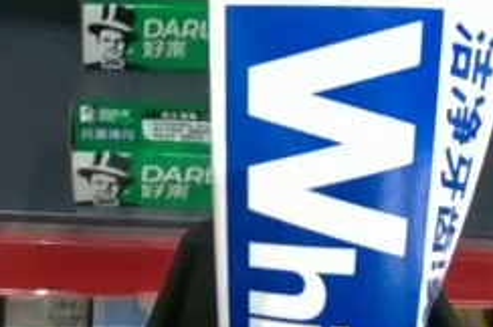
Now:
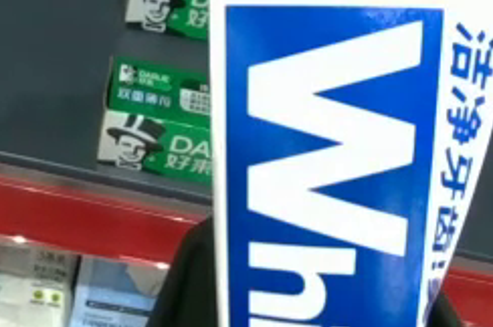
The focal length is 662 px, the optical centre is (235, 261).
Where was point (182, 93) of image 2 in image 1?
[145, 124]
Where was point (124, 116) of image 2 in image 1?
[90, 155]
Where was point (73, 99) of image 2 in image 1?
[45, 148]
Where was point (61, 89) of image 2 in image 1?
[32, 140]
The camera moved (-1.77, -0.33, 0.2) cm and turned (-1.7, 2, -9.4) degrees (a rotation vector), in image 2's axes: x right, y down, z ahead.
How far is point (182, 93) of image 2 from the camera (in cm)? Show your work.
Match in image 1: (145, 124)
Lens distortion: small
Without the rotation = (145, 124) rotated by (1.7, -2, 9.4) degrees = (146, 88)
Disparity in x = 146 - 182 = -36 px
Pixels from centre = 146 - 235 = -89 px
Depth = (focal length × move right - pixels from centre × move ahead) / disparity = (662 × (-1.77) - (-89) × 0.2) / (-36) = (-1171.74 - (-17.8)) / (-36) = -1153.94 / (-36) = 32.1 cm
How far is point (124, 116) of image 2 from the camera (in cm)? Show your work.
Match in image 1: (90, 155)
Lens distortion: small
Without the rotation = (90, 155) rotated by (1.7, -2, 9.4) degrees = (86, 109)
Disparity in x = 86 - 124 = -38 px
Pixels from centre = 86 - 235 = -149 px
Depth = (focal length × move right - pixels from centre × move ahead) / disparity = (662 × (-1.77) - (-149) × 0.2) / (-38) = (-1171.74 - (-29.8)) / (-38) = -1141.94 / (-38) = 30.1 cm
